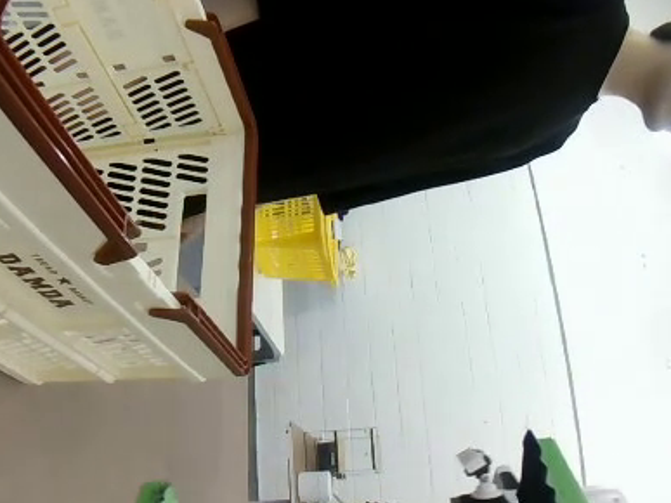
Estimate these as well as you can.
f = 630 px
In terms of depth, which comes first from the camera: point x=325, y=259 or point x=569, y=415? Tell me briefly. -> Looks like point x=325, y=259.
whether point x=4, y=235 is farther from the viewer than point x=475, y=295
Yes or no? -> No.
the depth at point x=573, y=200? (Unit: meters) Tell me briefly. -> Approximately 4.39 m.
Point x=325, y=259 from point x=569, y=415, distance? (Unit: meters) Answer in a sentence. -> It comes to 3.09 m.
Estimate the camera's range to point x=621, y=288. (Unit: meters) Tell me briefly. -> 4.09 m, roughly.
Estimate how far from the lens point x=439, y=280 is. (Unit: meters) Tell me briefly. -> 4.36 m from the camera.
how far is it point x=573, y=200 to point x=475, y=295
(Unit: meters) Answer in a sentence. -> The distance is about 1.04 m.
Compute the norm of the vector from point x=439, y=280 to point x=621, y=288. (Unit: meters) Answer in a sentence. -> They're about 1.30 m apart.
